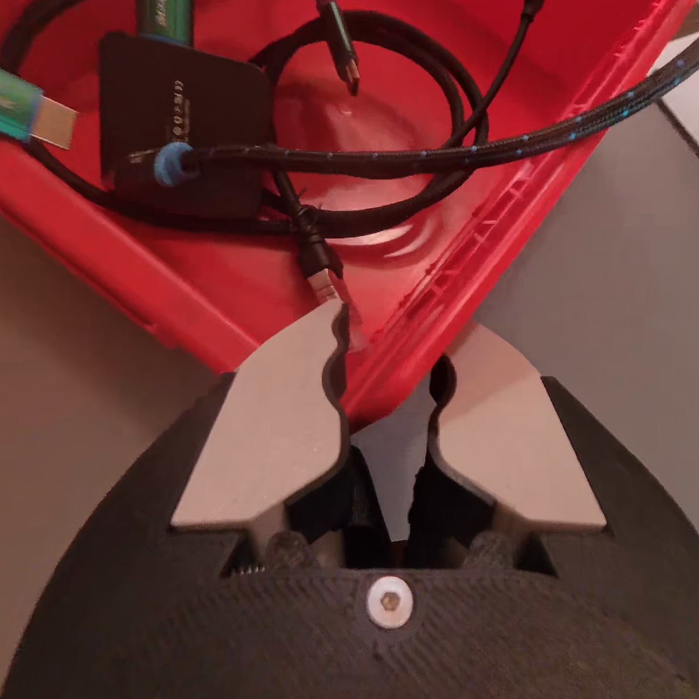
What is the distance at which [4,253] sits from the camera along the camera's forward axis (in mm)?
175

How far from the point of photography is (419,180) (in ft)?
0.669

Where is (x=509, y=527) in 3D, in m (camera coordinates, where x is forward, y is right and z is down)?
(0.063, 0.026, 0.029)

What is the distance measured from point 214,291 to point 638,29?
0.211 metres

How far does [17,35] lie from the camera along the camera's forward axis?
0.529 feet

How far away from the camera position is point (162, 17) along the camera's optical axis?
0.152 meters

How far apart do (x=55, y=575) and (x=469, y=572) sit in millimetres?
58

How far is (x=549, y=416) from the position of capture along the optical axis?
0.080 metres

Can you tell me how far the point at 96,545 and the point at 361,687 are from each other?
4.5cm

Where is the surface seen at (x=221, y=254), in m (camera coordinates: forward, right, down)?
(0.184, -0.056, -0.044)

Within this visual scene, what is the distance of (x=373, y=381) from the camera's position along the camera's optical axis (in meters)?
0.107

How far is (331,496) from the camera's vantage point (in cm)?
7.4

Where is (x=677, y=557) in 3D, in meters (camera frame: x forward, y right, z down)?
(0.055, 0.049, 0.031)

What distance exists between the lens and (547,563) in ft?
0.187

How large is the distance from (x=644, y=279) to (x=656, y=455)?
0.101 meters

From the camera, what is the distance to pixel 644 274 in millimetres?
214

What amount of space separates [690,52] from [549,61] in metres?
0.187

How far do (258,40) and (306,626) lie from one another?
263 millimetres
